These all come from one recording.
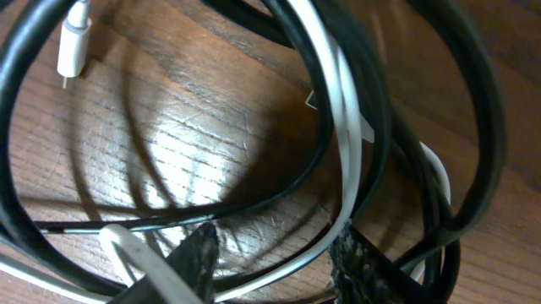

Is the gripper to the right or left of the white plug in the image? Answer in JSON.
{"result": "right"}
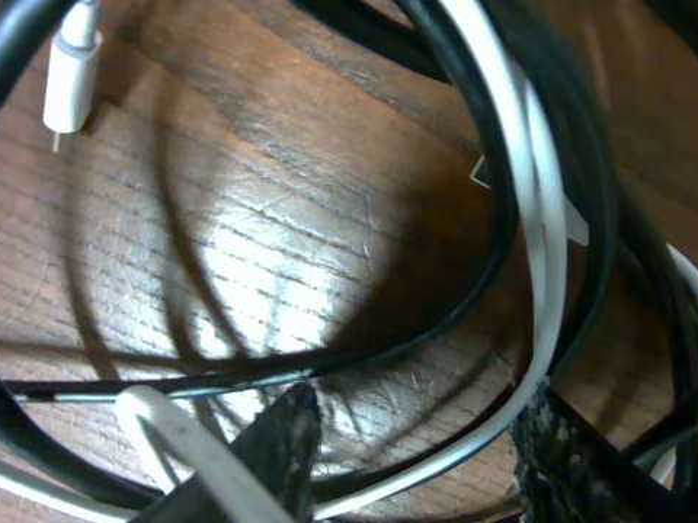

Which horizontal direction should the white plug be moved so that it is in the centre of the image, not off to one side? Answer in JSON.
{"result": "right"}
